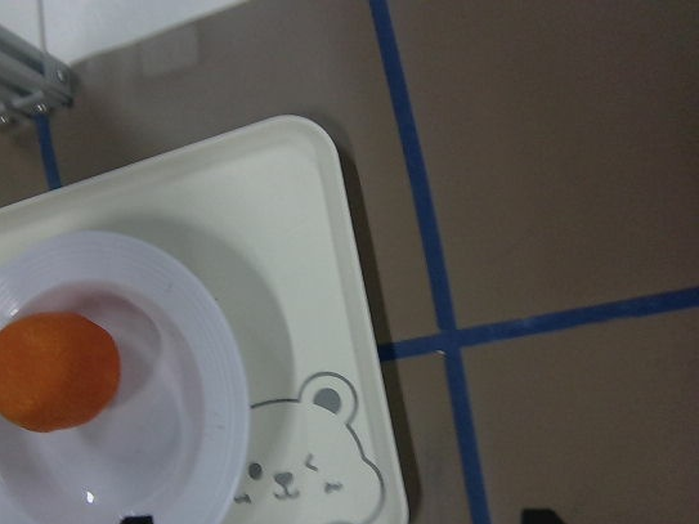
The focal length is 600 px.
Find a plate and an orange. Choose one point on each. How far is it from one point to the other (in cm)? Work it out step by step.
Plate: pixel (204, 424), depth: about 36.1 cm
Orange: pixel (49, 372), depth: about 33.4 cm
Gap in the image plane: about 8.9 cm
Depth gap = 36.1 - 33.4 = 2.7 cm
Total distance = sqrt(gap in the image plane^2 + depth gap^2) = sqrt(8.9^2 + 2.7^2) = 9.3 cm
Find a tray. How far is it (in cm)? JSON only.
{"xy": [313, 245], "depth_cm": 35.4}
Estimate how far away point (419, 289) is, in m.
0.335
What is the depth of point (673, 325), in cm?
29.5
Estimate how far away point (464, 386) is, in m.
0.326
